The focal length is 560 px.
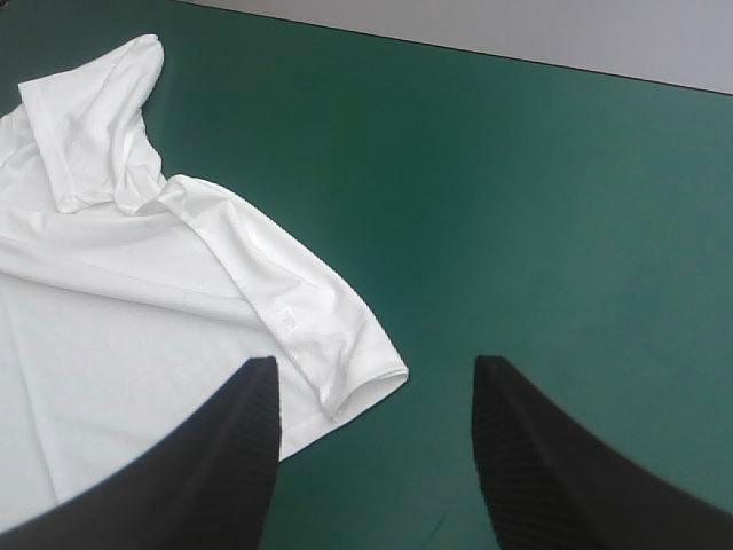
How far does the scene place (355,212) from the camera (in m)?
0.52

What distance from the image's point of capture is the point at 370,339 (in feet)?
1.48

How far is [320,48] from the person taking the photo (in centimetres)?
63.1

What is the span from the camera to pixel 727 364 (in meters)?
0.39

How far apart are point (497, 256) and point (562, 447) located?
0.39 metres

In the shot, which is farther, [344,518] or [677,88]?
[677,88]

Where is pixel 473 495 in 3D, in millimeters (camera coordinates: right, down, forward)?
(73, 167, 385)

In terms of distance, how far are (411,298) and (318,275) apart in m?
0.09

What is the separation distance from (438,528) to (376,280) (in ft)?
0.63

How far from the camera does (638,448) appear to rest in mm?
376

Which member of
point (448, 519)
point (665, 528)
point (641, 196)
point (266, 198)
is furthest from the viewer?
point (266, 198)

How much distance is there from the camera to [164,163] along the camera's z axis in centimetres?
60.6

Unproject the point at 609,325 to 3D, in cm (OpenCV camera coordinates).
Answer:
(17.9, 5.7, 41.7)

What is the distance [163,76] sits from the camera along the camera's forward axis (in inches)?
26.51

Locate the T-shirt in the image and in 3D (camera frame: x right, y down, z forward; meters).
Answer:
(139, 275), at (-0.215, 0.026, 0.540)

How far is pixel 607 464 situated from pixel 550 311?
370 mm

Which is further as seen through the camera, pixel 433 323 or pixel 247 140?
pixel 247 140

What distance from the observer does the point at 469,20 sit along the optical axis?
0.59m
